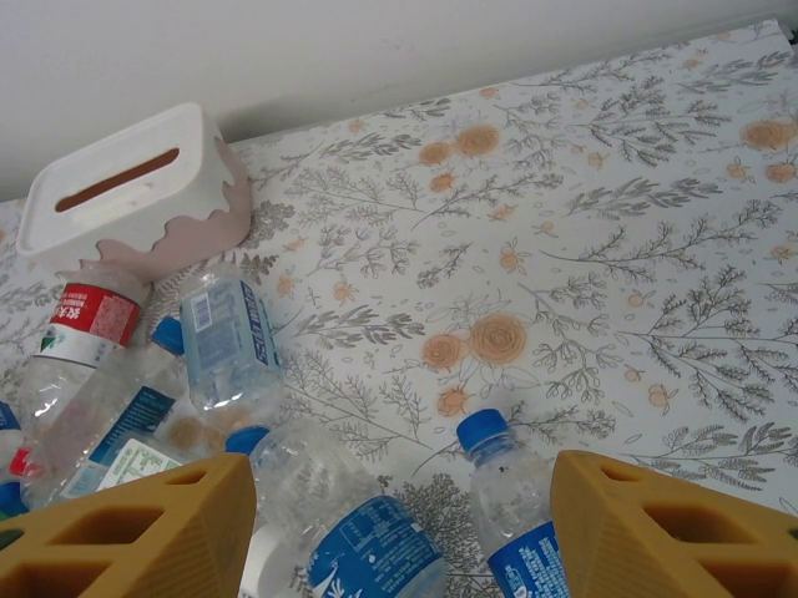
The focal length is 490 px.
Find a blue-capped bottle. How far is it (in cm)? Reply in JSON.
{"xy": [362, 547], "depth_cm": 24.7}
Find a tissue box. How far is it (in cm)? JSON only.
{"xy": [151, 199], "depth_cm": 40.8}
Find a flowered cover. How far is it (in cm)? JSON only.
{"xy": [561, 249], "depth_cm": 37.0}
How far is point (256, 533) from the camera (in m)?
0.290
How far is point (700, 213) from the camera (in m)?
0.351
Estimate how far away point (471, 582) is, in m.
0.280
